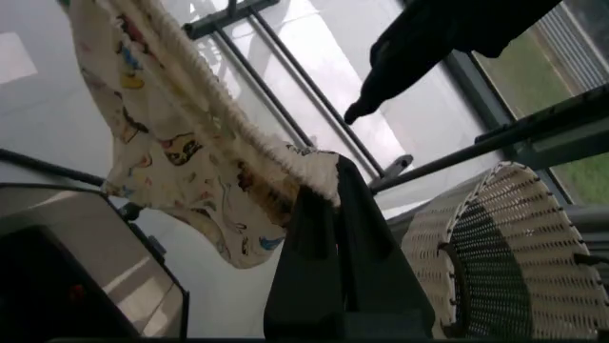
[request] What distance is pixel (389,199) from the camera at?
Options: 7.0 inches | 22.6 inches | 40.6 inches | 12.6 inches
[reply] 40.6 inches
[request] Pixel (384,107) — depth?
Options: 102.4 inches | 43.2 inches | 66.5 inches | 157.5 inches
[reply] 43.2 inches
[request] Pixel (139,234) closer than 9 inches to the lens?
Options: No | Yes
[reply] No
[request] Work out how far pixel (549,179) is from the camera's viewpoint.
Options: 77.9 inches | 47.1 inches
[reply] 47.1 inches
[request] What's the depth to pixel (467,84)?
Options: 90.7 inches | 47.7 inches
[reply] 47.7 inches
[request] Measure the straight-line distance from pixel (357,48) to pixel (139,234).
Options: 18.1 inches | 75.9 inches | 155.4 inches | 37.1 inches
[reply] 37.1 inches
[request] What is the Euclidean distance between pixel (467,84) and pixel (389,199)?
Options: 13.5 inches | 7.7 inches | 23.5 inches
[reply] 23.5 inches
